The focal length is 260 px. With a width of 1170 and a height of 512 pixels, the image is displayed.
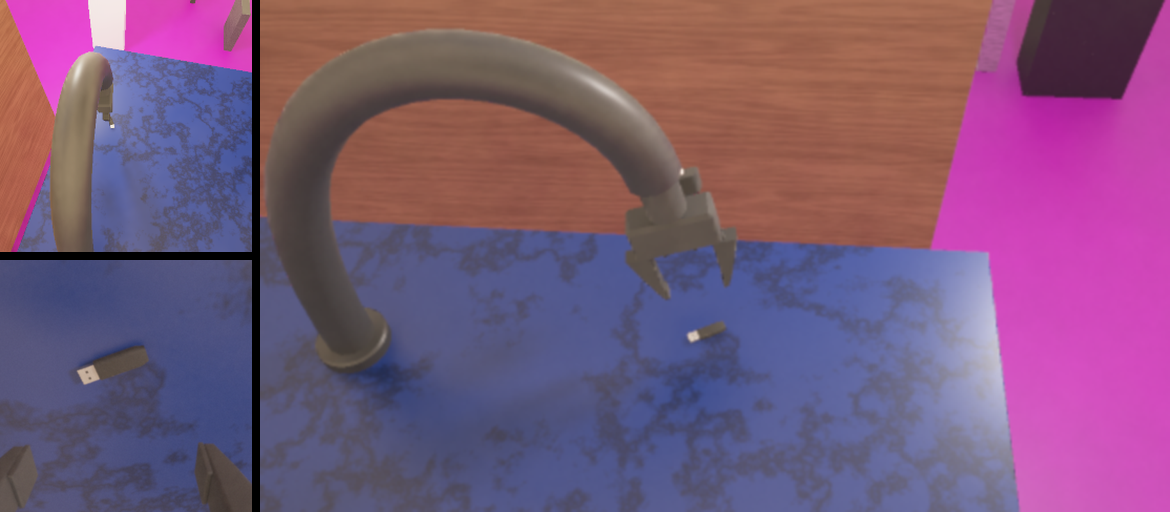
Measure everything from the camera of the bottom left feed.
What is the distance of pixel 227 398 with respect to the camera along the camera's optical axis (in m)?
0.22

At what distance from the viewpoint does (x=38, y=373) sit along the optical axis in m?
0.19

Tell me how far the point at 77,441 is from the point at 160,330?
116 millimetres

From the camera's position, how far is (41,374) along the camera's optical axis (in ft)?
0.61

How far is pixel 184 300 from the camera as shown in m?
0.17

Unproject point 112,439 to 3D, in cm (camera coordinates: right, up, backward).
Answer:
(-1.2, -4.6, -22.8)

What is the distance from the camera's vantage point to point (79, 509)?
274mm

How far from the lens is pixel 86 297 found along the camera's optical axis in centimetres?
16.3

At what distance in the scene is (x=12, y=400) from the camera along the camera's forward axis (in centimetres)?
19.5

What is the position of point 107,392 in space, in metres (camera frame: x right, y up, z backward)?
(-0.013, -0.005, -0.202)

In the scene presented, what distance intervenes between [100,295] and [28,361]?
65mm

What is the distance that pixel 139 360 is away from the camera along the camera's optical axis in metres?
0.18

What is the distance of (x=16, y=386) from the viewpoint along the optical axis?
190 millimetres

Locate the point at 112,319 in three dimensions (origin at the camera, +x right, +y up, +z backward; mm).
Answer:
(-8, 43, -172)
